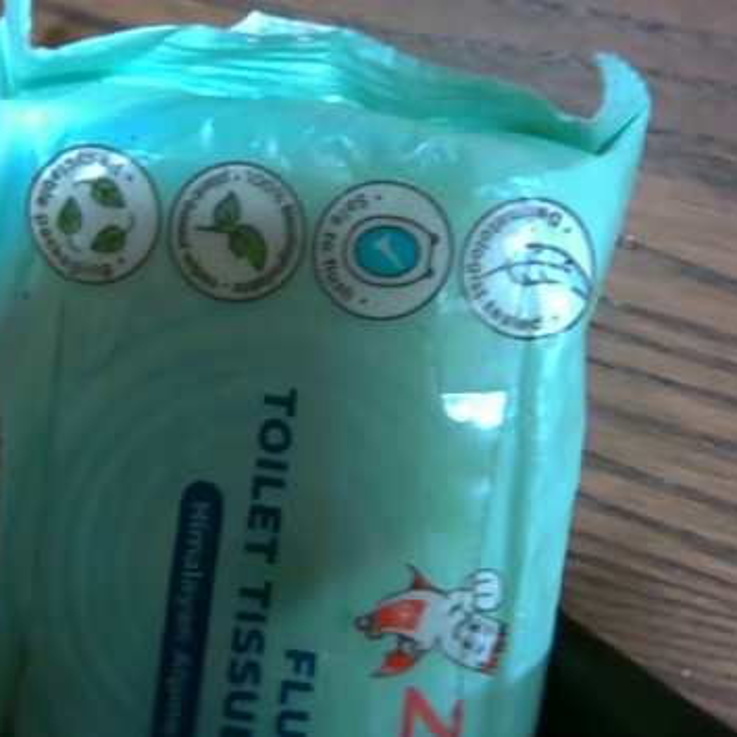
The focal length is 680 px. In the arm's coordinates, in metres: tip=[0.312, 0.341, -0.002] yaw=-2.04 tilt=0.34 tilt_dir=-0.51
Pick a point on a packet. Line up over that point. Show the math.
Packet: pixel (302, 217)
Spot straight below the gripper: (273, 619)
Error right in the picture: about 0.001 m
Error up in the picture: about 0.052 m
Picture right, in the arm's axes = (cos(yaw), sin(yaw)) = (cos(-2.04), sin(-2.04)) = (-0.452, -0.892)
Picture up, in the arm's axes = (-sin(yaw), cos(yaw)) = (0.892, -0.452)
Move = error right * picture right + error up * picture up = 0.001 * (-0.452, -0.892) + 0.052 * (0.892, -0.452) = (0.046, -0.024) m
Target = tip + move = (0.312, 0.341) + (0.046, -0.024) = (0.358, 0.317) m
Length of the move = sqrt(0.046^2 + (-0.024)^2) = 0.052 m
Lined up to begin with (within 0.02 m)? 0.052 >= 0.02, so no
